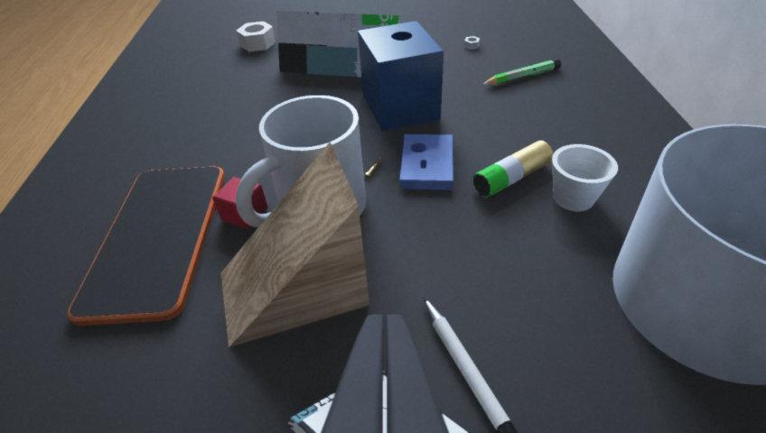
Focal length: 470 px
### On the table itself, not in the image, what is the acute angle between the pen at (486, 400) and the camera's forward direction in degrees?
21

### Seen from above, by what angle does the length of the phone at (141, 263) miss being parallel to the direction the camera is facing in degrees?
0

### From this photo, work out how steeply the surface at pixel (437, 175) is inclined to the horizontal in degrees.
1

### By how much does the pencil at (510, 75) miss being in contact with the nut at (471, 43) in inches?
3

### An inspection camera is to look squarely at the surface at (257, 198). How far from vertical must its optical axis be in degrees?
90

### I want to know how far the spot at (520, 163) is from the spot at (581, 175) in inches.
2

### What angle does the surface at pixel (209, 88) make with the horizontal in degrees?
0

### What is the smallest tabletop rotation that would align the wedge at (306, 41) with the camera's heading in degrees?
75

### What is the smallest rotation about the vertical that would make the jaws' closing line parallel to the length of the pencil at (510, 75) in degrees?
23

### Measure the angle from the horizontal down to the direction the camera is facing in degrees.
44

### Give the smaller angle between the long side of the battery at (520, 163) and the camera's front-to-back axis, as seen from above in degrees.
58

